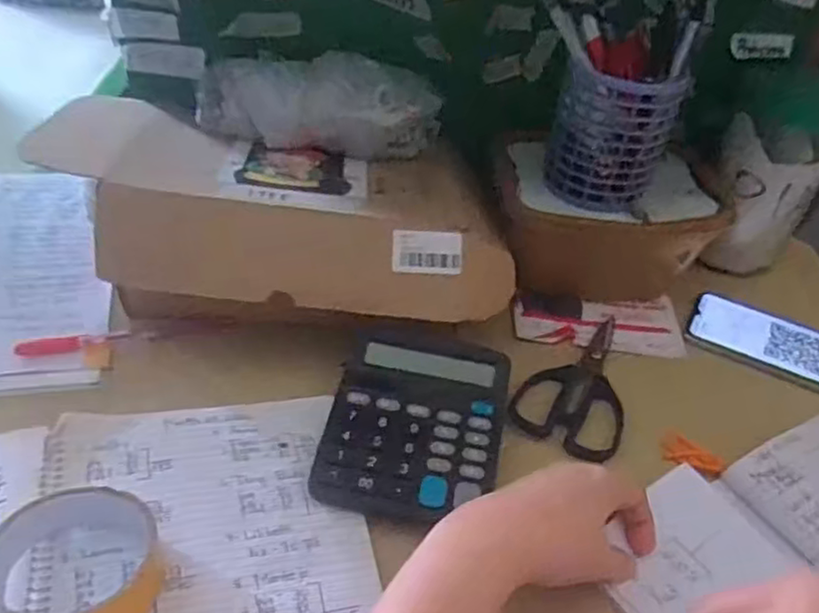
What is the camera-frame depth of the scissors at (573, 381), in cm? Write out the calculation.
Edges: (605, 320), (605, 462)
Real size across the view ≈ 11.3 cm
Size in the image = 462 - 320 = 142 px
Focal length ≈ 690 px
Distance = focal length × real size / size in the image = 690 × 11.3 / 142 = 54.9 cm
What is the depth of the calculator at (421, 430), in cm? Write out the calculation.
Edges: (431, 336), (393, 522)
Real size across the view ≈ 13.1 cm
Size in the image = √((431 - 393)² + (522 - 336)²) = 190 px
Distance = focal length × real size / size in the image = 690 × 13.1 / 190 = 47.6 cm
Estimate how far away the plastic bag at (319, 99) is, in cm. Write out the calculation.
Edges: (197, 87), (439, 117)
Real size across the view ≈ 20.6 cm
Size in the image = √((439 - 197)² + (117 - 87)²) = 244 px
Distance = focal length × real size / size in the image = 690 × 20.6 / 244 = 58.3 cm
